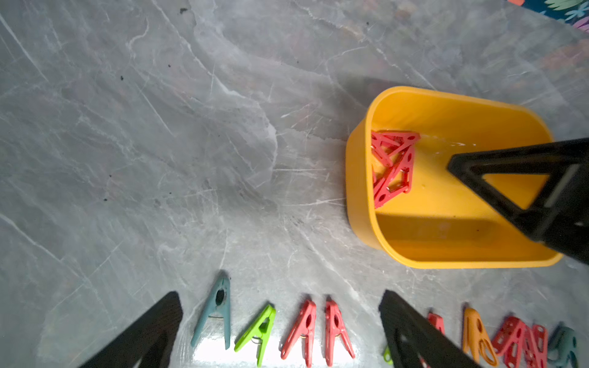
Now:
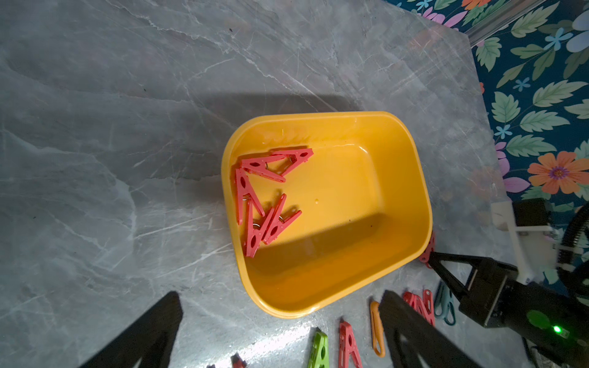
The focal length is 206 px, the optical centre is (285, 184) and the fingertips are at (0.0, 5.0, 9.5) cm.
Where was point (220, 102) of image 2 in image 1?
[350, 81]
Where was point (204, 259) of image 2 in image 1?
[318, 204]
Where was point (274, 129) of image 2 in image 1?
[403, 104]
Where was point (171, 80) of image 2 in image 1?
[317, 57]
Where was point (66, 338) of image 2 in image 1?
[222, 225]
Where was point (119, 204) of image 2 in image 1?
[268, 142]
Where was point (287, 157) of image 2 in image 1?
[397, 139]
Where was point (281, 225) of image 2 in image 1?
[389, 194]
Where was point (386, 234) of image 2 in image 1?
[494, 242]
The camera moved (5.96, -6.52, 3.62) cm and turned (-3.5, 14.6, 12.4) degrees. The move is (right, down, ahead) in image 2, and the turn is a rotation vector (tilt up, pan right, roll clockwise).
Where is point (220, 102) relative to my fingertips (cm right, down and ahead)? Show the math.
Same point in image 1: (350, 81)
Lens distortion: small
Without the rotation = (350, 81) rotated by (3.5, -14.6, -12.4) degrees = (272, 62)
Disparity in x = 272 - 220 = 52 px
Pixels from centre = 272 - 285 = -13 px
Depth = (focal length * move right - pixels from centre * move ahead) / disparity = (206 * 5.96 - (-13) * 3.62) / 52 = (1227.76 - (-47.06)) / 52 = 1274.82 / 52 = 24.5 cm
Right of the camera ~ -7.7 cm
Down from the camera ~ -9.2 cm
From the fingertips = (right, down, depth) - fingertips = (-7.7, -9.2, 24.5) - (0.0, 5.0, 9.5) = (-7.7, -14.2, 15.0) cm
Would closing now pinch that exact spot? no
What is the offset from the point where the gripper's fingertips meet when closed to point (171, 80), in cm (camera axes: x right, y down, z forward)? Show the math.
Same point in image 1: (317, 57)
Lens distortion: small
Without the rotation = (317, 57) rotated by (3.5, -14.6, -12.4) degrees = (234, 39)
Disparity in x = 234 - 171 = 63 px
Pixels from centre = 234 - 285 = -51 px
Depth = (focal length * move right - pixels from centre * move ahead) / disparity = (206 * 5.96 - (-51) * 3.62) / 63 = (1227.76 - (-184.62)) / 63 = 1412.38 / 63 = 22.4 cm
Right of the camera ~ -12.3 cm
Down from the camera ~ -10.7 cm
From the fingertips = (right, down, depth) - fingertips = (-12.3, -10.7, 22.4) - (0.0, 5.0, 9.5) = (-12.3, -15.7, 12.9) cm
Would closing now pinch that exact spot? no
